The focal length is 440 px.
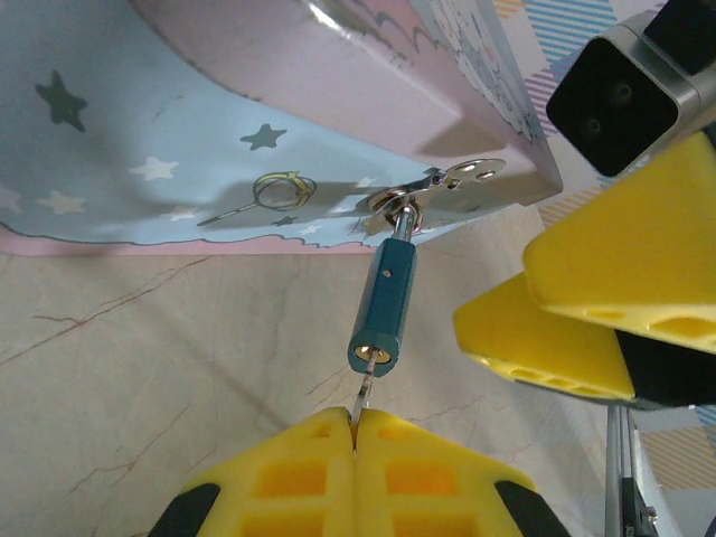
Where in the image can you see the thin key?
(360, 394)

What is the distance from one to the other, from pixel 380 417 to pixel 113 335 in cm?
5.7

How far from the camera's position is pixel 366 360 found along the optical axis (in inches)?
3.68

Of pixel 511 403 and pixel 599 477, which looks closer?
pixel 511 403

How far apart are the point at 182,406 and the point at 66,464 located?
0.024 meters

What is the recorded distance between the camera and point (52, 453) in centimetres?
7.4

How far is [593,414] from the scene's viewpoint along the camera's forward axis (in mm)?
425

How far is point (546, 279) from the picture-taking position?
93 mm

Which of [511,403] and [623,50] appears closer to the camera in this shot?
[623,50]

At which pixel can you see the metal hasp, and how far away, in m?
(448, 185), 0.112 m

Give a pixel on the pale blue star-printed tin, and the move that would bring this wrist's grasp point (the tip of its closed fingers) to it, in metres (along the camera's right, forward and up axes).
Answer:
(135, 123), offset (-0.029, -0.036, 0.054)

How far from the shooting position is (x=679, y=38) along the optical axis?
0.452 feet

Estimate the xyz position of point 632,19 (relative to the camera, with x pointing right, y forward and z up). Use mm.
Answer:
(95, 146, 84)

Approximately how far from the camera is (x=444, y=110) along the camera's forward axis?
73 millimetres

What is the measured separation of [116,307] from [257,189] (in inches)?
1.59

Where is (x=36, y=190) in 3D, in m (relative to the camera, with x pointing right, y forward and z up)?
(-0.048, 0.066, 0.012)

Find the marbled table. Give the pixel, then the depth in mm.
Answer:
(135, 369), 90 mm

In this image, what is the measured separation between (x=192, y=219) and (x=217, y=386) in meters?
0.042

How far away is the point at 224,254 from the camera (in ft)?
0.394

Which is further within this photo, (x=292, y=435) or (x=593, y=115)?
(x=593, y=115)

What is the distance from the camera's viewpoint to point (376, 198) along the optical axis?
10.6 centimetres
